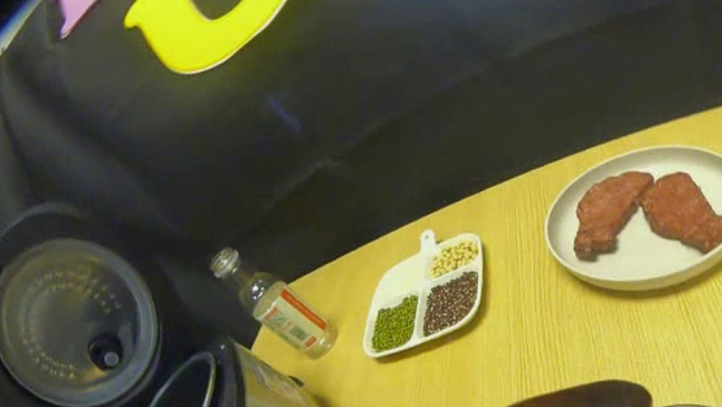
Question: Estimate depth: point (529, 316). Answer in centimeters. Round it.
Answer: 33 cm

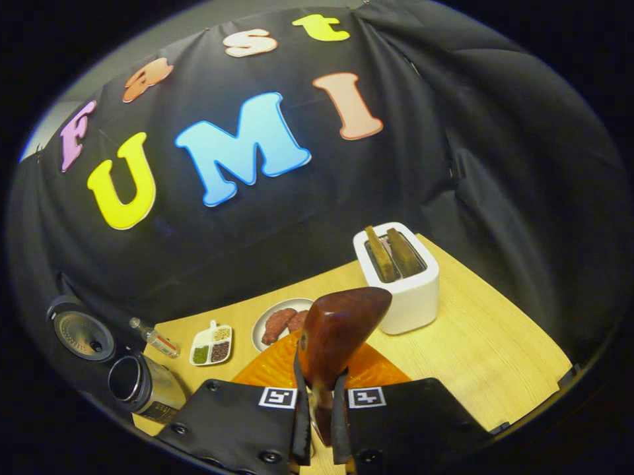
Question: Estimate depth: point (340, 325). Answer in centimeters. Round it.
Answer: 7 cm

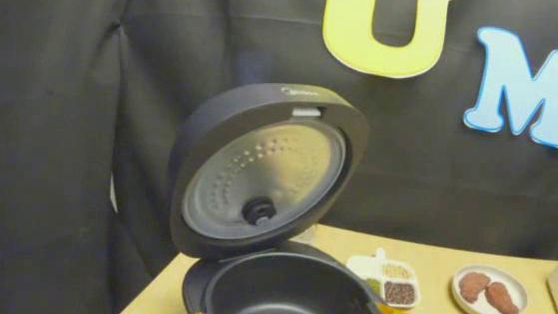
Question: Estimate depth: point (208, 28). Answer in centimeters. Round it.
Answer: 85 cm

